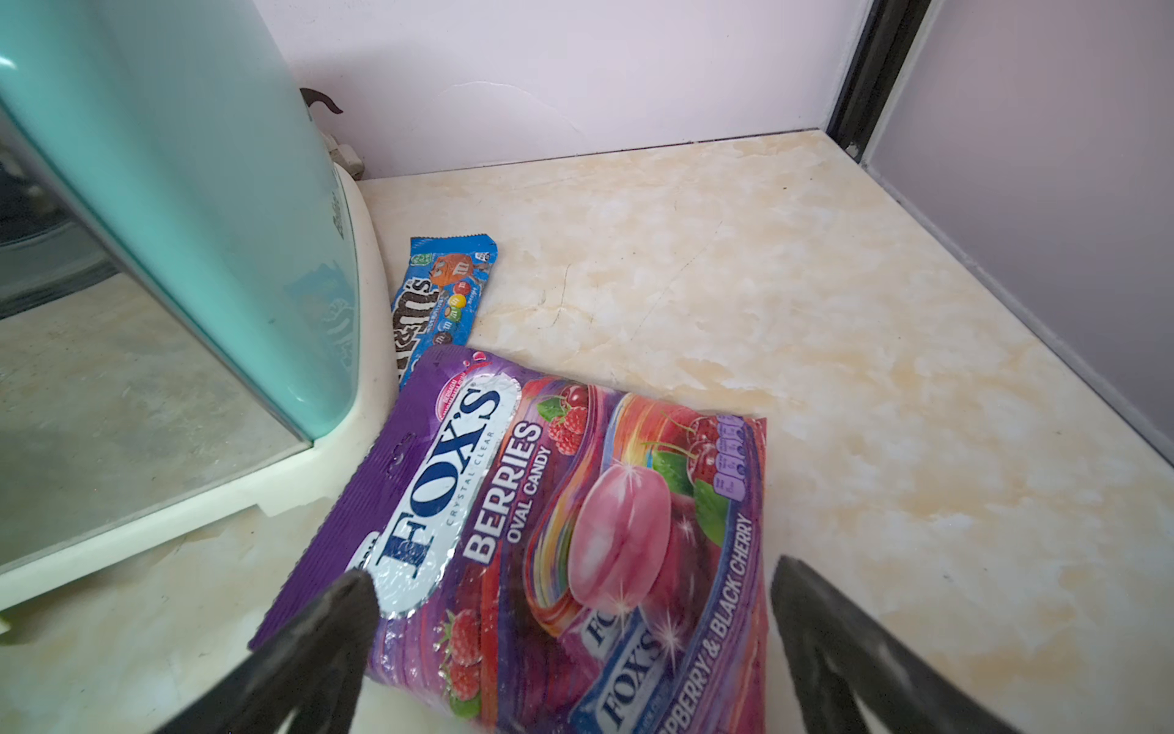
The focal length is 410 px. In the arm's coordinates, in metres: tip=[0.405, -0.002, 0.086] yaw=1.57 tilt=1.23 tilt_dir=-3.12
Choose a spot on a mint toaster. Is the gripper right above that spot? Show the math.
Mint toaster: pixel (190, 190)
Spot straight below the gripper: (584, 633)
Gap right in the picture: about -0.099 m
Gap up in the picture: about 0.075 m
Picture right, in the arm's axes = (cos(yaw), sin(yaw)) = (cos(1.57), sin(1.57)) = (0.001, 1.000)
Picture up, in the arm's axes = (-sin(yaw), cos(yaw)) = (-1.000, 0.001)
Move = gap right * picture right + gap up * picture up = -0.099 * (0.001, 1.000) + 0.075 * (-1.000, 0.001) = (-0.075, -0.099) m
Goal = tip + move = (0.405, -0.002) + (-0.075, -0.099) = (0.330, -0.101) m
Length of the move = sqrt((-0.075)^2 + (-0.099)^2) = 0.124 m
Lined up (within 0.02 m)? 0.124 >= 0.02, so no
